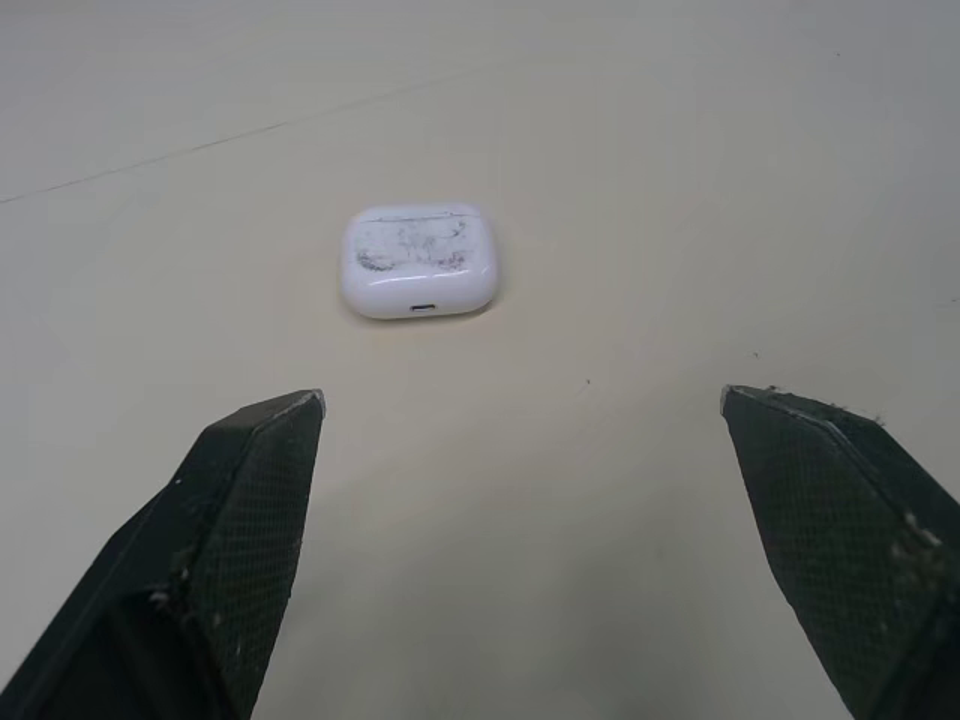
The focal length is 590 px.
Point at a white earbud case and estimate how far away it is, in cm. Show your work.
Location: (422, 260)
Edges: (340, 267), (497, 255)
Apparent size = √((497 - 340)² + (267 - 255)²) = 157 px
Real size ≈ 5.1 cm
Distance from the camera = focal length × real size / apparent size = 590 × 5.1 / 157 = 19.2 cm
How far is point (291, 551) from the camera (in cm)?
8.1
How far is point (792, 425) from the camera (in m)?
0.080
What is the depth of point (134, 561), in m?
0.059
